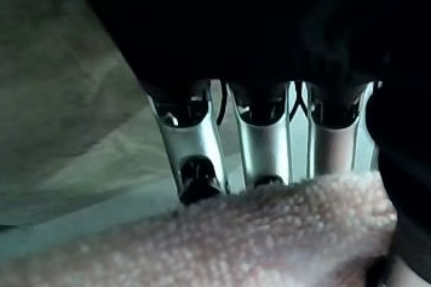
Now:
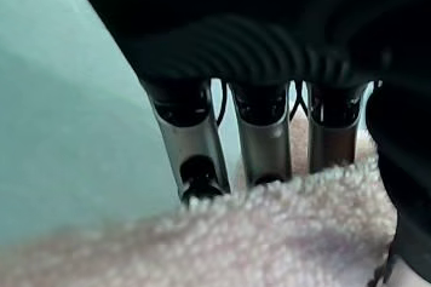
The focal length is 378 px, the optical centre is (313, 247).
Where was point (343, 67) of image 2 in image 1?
on the gripper
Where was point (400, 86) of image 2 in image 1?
on the gripper
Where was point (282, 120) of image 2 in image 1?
on the gripper
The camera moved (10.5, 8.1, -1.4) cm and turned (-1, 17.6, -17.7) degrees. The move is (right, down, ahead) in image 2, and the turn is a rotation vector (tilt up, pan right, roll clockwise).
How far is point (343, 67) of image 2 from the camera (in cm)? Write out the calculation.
Same point in image 1: it moves with the camera, so can't triangulate
Depth ≈ 7.2 cm
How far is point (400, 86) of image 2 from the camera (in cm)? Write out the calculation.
Same point in image 1: it moves with the camera, so can't triangulate
Depth ≈ 6.2 cm
